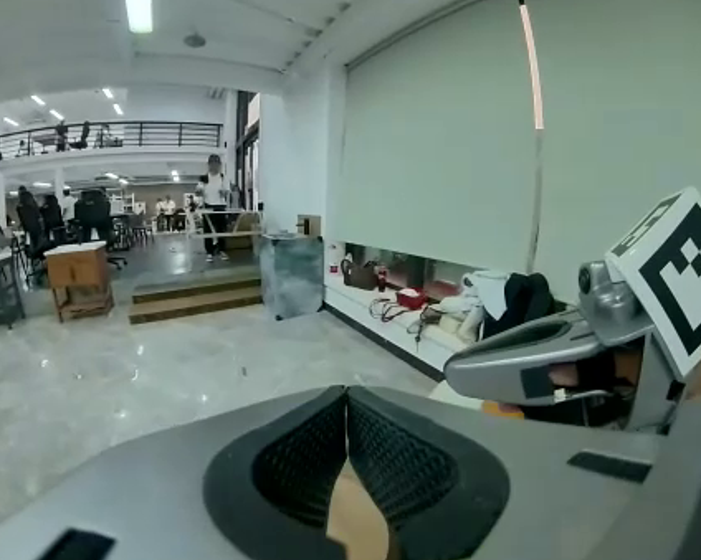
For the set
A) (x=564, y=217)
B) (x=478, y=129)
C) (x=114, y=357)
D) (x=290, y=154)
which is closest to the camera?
(x=564, y=217)

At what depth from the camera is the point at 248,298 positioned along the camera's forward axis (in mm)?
2593

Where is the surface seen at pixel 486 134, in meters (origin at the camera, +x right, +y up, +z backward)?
(0.816, 0.851, -1.240)

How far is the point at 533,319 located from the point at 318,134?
7.869ft

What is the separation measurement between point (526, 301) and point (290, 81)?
3415 millimetres

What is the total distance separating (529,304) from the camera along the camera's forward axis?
39.00 inches

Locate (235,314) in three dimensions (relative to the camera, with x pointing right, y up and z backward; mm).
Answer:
(-1149, -358, -2355)

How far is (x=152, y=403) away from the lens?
113.1 centimetres

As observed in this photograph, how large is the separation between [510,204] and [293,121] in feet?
8.490

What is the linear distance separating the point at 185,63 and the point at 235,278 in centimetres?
261.9

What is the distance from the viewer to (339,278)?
2.385m

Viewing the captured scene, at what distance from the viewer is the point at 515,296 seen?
1.066m

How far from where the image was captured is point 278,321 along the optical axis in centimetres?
230.5

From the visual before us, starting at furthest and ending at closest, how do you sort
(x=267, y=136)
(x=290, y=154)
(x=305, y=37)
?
(x=267, y=136) > (x=290, y=154) > (x=305, y=37)

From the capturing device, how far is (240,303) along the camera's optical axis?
8.356 ft

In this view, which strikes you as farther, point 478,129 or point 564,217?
point 478,129

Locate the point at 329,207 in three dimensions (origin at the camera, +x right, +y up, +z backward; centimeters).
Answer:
(-19.9, 70.9, -235.0)

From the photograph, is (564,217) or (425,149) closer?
(564,217)

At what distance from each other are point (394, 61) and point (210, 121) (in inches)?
173.70

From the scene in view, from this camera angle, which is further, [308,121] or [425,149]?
[308,121]

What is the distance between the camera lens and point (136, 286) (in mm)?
2289

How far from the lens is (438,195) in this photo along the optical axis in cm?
159.2

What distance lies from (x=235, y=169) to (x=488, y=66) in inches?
189.82
